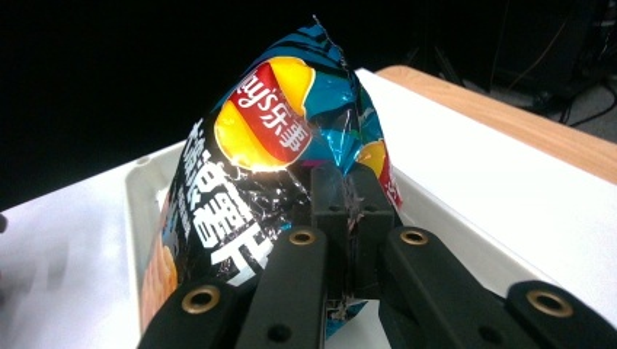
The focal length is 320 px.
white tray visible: Y
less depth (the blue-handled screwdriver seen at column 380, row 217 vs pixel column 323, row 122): Not in view
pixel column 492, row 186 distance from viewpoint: 0.266 meters
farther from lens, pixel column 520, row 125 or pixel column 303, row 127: Pixel column 520, row 125
